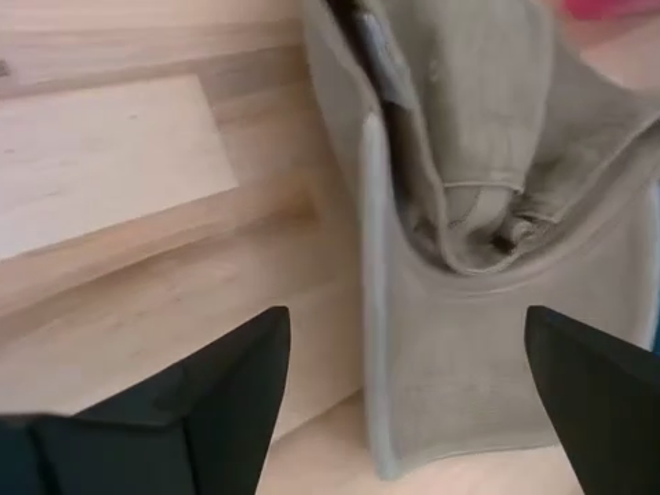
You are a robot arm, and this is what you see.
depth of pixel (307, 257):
18.4 cm
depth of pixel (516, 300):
20.4 cm
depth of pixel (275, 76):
18.0 cm
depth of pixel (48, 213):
14.7 cm
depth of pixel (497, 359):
19.6 cm
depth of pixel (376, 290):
13.6 cm
